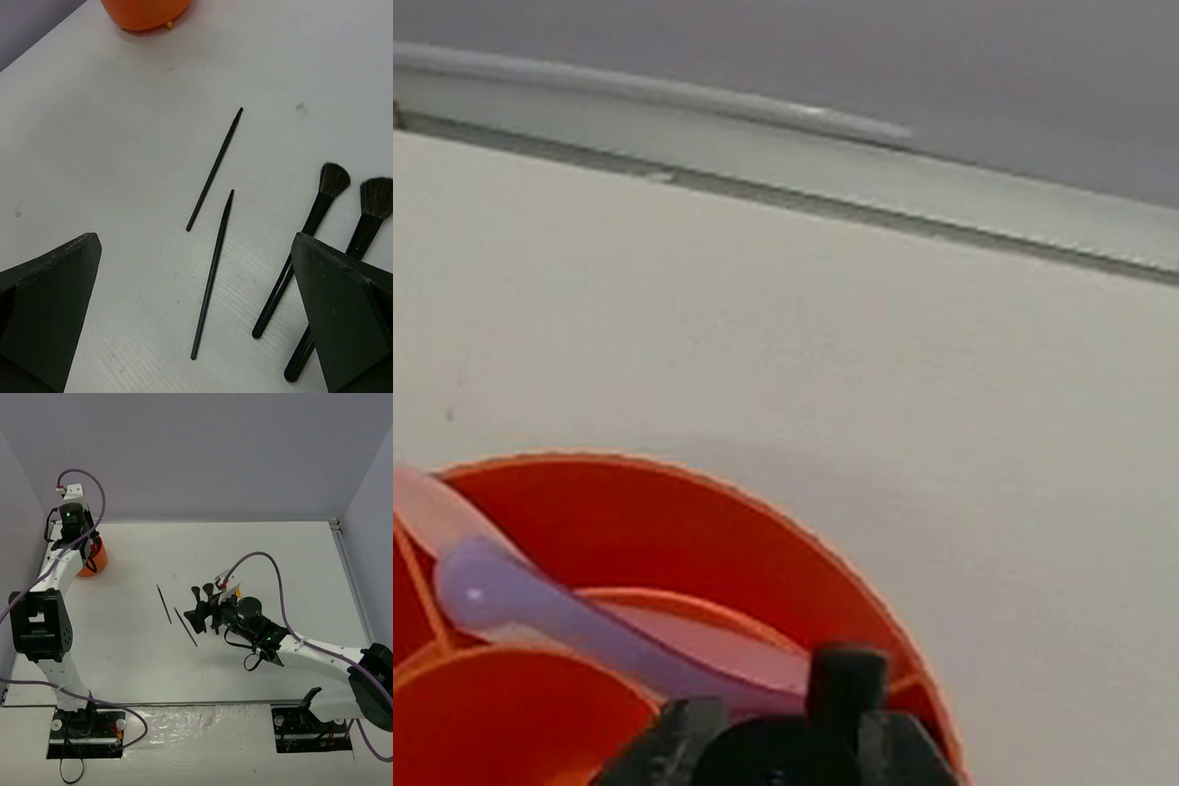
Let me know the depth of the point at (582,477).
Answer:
~26.5cm
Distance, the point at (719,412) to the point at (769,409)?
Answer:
~1.3cm
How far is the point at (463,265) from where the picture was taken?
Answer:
~39.2cm
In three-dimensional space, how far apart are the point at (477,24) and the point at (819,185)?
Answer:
~10.8cm
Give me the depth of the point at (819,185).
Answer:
~41.1cm
